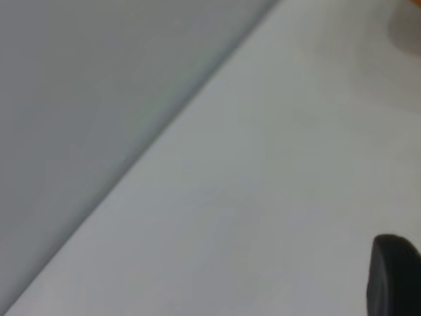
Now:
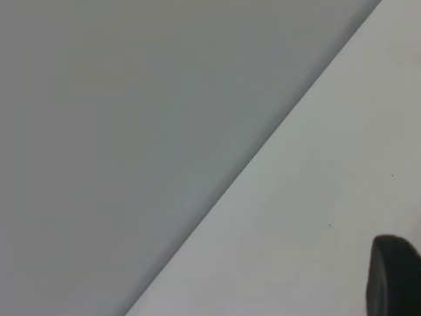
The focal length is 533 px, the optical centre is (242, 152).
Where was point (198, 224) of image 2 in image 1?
[102, 200]
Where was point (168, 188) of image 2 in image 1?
[70, 163]
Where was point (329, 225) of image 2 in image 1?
[229, 199]
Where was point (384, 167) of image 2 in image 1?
[281, 145]
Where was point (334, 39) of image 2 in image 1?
[240, 24]
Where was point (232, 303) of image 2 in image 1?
[134, 275]
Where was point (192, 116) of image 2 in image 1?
[97, 91]
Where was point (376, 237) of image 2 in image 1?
on the gripper
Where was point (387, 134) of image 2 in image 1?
[285, 115]
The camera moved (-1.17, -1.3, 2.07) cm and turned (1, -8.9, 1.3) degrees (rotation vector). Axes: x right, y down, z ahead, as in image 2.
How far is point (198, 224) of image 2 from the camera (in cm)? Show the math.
In image 1: (102, 200)
Lens distortion: small
Without the rotation = (102, 200) rotated by (-1, 8.9, -1.3) degrees = (189, 210)
Disparity in y = 210 - 224 = -14 px
Pixels from centre = 210 - 152 = 58 px
Depth = (focal length * move down - pixels from centre * move ahead) / disparity = (533 * (-1.3) - 58 * 2.07) / (-14) = (-692.9 - 120.06) / (-14) = -812.96 / (-14) = 58.1 cm
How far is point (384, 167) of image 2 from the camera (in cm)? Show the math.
In image 1: (281, 145)
Lens distortion: small
Without the rotation = (281, 145) rotated by (-1, 8.9, -1.3) degrees = (366, 152)
Disparity in x = 366 - 384 = -18 px
Pixels from centre = 366 - 242 = 124 px
Depth = (focal length * move right - pixels from centre * move ahead) / disparity = (533 * (-1.17) - 124 * 2.07) / (-18) = (-623.61 - 256.68) / (-18) = -880.29 / (-18) = 48.9 cm
